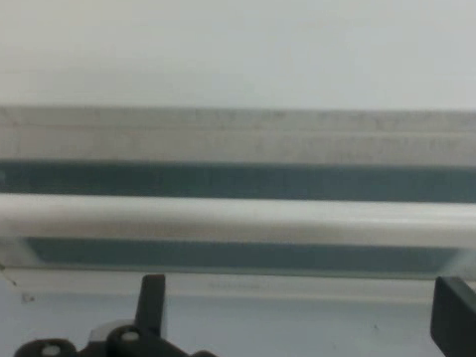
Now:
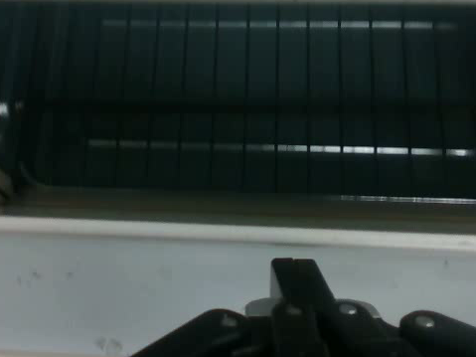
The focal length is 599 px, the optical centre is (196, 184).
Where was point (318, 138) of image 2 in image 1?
hidden
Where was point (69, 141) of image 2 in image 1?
hidden
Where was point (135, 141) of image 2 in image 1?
hidden
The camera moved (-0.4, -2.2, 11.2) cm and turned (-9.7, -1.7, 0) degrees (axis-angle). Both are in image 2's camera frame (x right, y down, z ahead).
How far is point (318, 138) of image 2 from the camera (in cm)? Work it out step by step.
Same point in image 1: hidden, so can't triangulate
Depth ≈ 45.2 cm
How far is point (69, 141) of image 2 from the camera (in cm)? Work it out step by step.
Same point in image 1: hidden, so can't triangulate
Depth ≈ 45.9 cm
